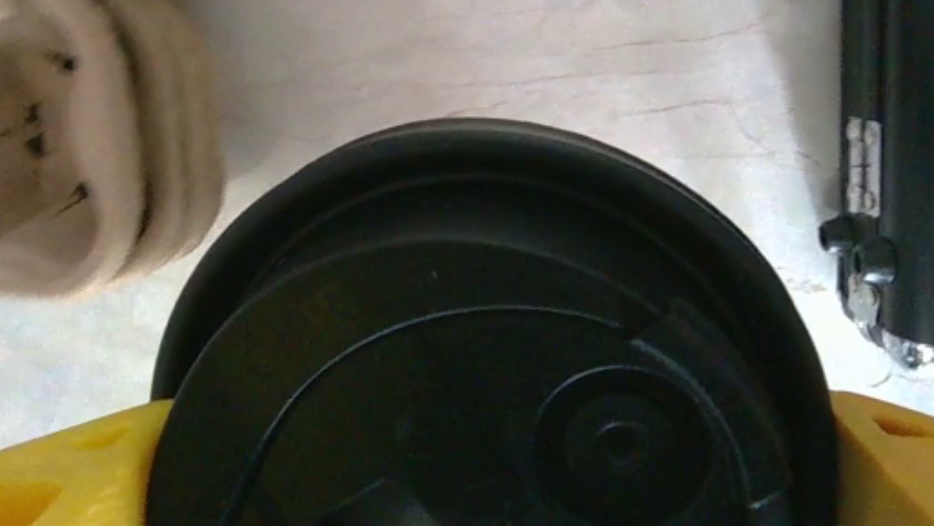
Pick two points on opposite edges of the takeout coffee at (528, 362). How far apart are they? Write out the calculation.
Actual size ≈ 8.1 cm
Edges: (157, 362), (820, 362)
Apparent size = 820 - 157 = 663 px
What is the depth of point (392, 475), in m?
0.073
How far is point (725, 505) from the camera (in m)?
0.073
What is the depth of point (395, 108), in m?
0.292
